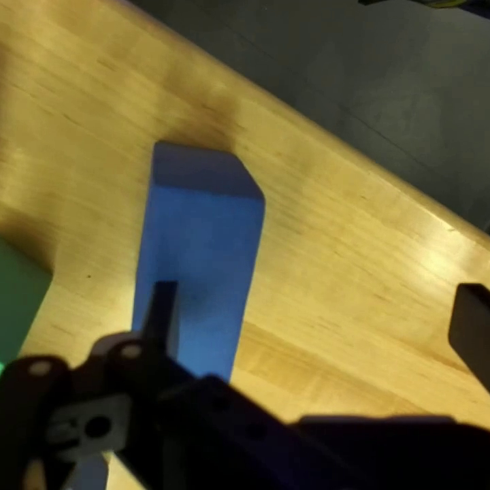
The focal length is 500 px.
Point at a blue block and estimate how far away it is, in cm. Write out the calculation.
Position in the image: (207, 235)
Opposite edges: (140, 253), (253, 269)
Size in the image = √((253 - 140)² + (269 - 253)²) = 114 px
Physical size ≈ 3.7 cm
Distance from the camera = focal length × physical size / size in the image = 500 × 3.7 / 114 = 16.2 cm
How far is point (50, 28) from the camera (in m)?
0.199
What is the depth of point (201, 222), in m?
0.154
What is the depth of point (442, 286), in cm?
26.2
